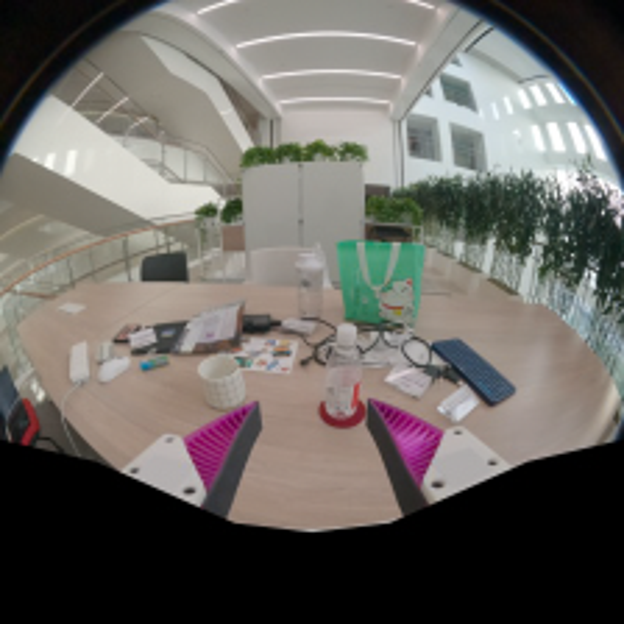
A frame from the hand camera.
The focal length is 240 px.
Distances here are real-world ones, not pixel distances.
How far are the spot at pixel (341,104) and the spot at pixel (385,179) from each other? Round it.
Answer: The real-world distance between the spot at pixel (341,104) and the spot at pixel (385,179) is approximately 298 centimeters.
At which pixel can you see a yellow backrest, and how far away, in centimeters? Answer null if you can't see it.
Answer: null
